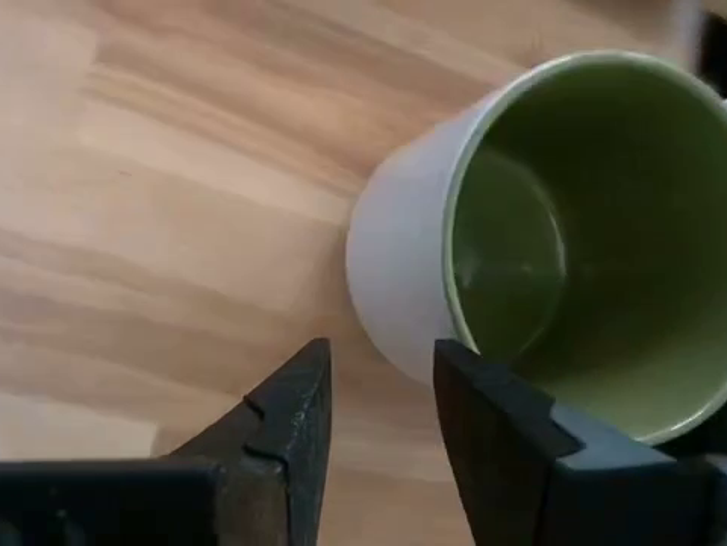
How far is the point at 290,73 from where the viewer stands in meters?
0.185

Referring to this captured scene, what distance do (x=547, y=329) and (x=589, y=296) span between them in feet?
0.069

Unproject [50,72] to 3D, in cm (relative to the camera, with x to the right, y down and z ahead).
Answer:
(-10.8, -6.9, 16.5)

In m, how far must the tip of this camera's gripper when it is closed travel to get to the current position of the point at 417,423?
0.100

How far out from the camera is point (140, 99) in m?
0.172

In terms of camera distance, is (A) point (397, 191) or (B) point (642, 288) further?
(B) point (642, 288)

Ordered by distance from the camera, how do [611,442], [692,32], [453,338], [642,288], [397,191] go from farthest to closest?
[692,32], [642,288], [397,191], [453,338], [611,442]

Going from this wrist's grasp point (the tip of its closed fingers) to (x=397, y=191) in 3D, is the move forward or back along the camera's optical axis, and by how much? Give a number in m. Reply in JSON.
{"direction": "forward", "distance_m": 0.036}

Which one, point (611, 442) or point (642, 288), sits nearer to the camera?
point (611, 442)

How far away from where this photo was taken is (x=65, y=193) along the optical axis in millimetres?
166

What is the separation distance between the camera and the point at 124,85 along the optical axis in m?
0.171

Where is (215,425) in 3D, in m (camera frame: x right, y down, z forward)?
(-0.020, 0.021, 0.066)

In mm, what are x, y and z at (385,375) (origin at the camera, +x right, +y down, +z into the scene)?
(9, 41, 196)

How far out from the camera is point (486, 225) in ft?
0.648

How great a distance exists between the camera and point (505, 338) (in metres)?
0.199

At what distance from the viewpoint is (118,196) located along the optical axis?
0.559 ft

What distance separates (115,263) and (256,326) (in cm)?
5.5

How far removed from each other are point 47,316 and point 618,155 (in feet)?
0.659

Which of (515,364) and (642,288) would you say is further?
(515,364)

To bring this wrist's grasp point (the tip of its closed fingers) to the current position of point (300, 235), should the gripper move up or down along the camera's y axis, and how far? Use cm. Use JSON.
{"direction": "up", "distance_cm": 3.3}

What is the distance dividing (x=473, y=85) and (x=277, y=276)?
112 mm

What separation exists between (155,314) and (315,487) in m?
0.118

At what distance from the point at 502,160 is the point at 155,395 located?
6.20 inches

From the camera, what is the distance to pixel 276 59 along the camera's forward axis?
0.184 metres

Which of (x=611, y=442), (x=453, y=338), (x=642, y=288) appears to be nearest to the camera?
(x=611, y=442)

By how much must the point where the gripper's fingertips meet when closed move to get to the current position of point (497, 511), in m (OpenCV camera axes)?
(0.015, 0.020, -0.030)

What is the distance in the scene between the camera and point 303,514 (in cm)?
6.8
